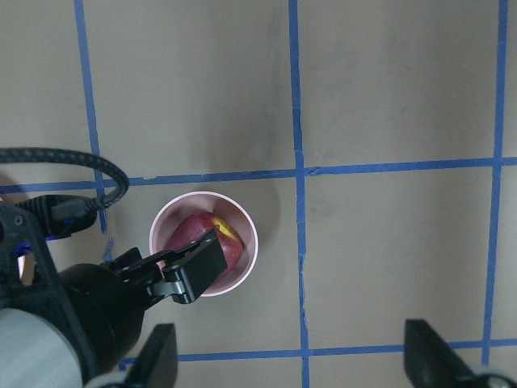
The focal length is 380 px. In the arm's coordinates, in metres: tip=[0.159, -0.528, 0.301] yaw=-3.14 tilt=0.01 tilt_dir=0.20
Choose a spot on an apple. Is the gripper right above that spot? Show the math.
Apple: at (199, 222)
Spot straight below the gripper: (273, 217)
Error right in the image ≈ -0.083 m
Error up in the image ≈ 0.002 m
Image right, in the arm's axes = (cos(yaw), sin(yaw)) = (cos(-3.14), sin(-3.14)) = (-1.000, -0.002)
Image up, in the arm's axes = (-sin(yaw), cos(yaw)) = (0.002, -1.000)
Move = error right · image right + error up · image up = -0.083 · (-1.000, -0.002) + 0.002 · (0.002, -1.000) = (0.083, -0.002) m
Goal = tip + move = (0.159, -0.528) + (0.083, -0.002) = (0.242, -0.530) m
Length of the move = √(0.083² + (-0.002)²) = 0.083 m
Lined up (within 0.02 m)? 0.083 ≥ 0.02, so no
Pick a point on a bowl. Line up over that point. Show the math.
Bowl: at (192, 202)
Spot straight below the gripper: (273, 217)
Error right in the image ≈ -0.093 m
Error up in the image ≈ 0.023 m
Image right, in the arm's axes = (cos(yaw), sin(yaw)) = (cos(-3.14), sin(-3.14)) = (-1.000, -0.002)
Image up, in the arm's axes = (-sin(yaw), cos(yaw)) = (0.002, -1.000)
Move = error right · image right + error up · image up = -0.093 · (-1.000, -0.002) + 0.023 · (0.002, -1.000) = (0.093, -0.023) m
Goal = tip + move = (0.159, -0.528) + (0.093, -0.023) = (0.252, -0.551) m
Length of the move = √(0.093² + (-0.023)²) = 0.096 m
Lined up before the move (within 0.02 m)? 0.096 ≥ 0.02, so no
